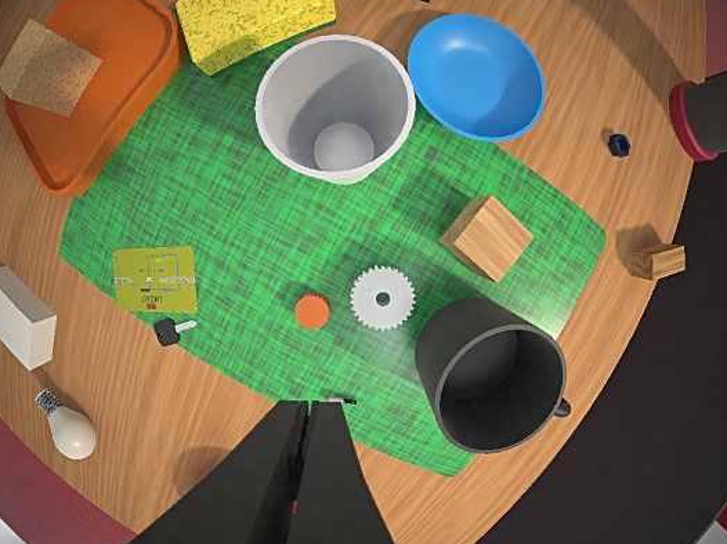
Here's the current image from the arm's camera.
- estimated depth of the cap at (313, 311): 0.235m
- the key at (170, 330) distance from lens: 0.248m
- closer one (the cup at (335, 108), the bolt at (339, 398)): The cup
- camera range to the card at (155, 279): 0.245m
